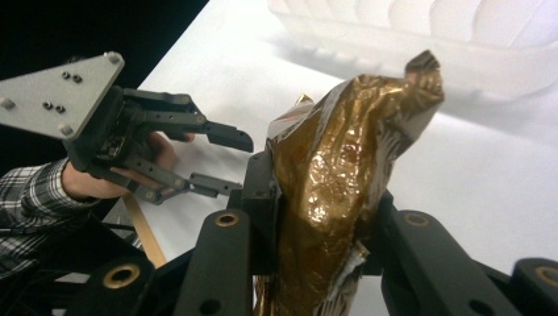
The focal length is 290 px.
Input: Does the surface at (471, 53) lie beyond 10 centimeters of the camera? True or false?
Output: true
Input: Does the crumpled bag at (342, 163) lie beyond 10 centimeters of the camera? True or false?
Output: false
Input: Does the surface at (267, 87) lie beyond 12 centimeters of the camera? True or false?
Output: true
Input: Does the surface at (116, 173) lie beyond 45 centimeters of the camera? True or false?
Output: false
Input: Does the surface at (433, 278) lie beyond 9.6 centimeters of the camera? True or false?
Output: false
